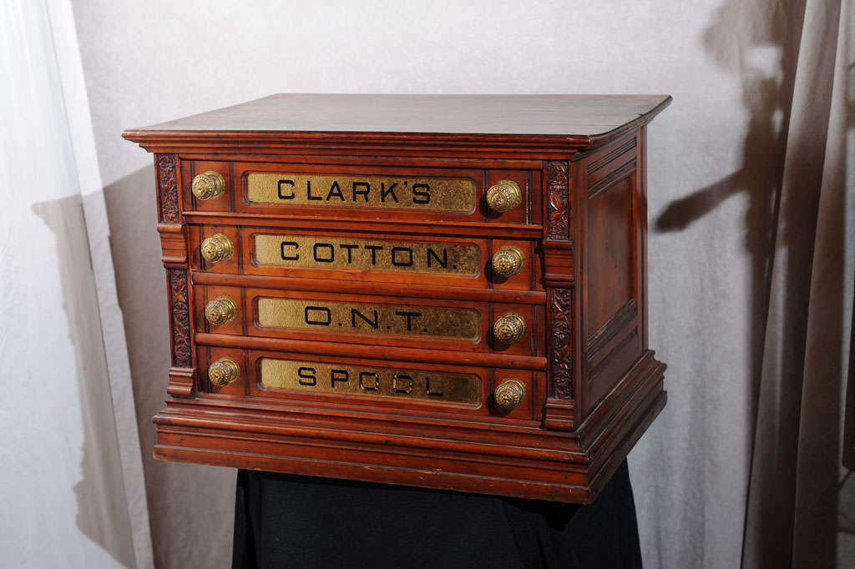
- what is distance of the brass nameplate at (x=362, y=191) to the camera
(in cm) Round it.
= 200
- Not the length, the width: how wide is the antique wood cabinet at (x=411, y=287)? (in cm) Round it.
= 64
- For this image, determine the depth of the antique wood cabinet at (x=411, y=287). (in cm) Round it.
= 200
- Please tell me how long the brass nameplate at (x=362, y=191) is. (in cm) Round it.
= 30
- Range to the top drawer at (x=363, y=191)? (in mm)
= 1999
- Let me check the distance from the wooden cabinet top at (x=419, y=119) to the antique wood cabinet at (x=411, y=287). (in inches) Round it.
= 10
